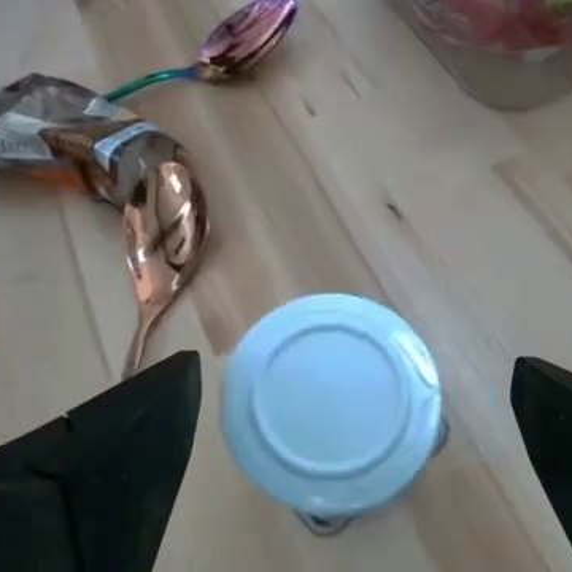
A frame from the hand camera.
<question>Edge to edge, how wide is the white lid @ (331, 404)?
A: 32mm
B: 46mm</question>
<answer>B</answer>
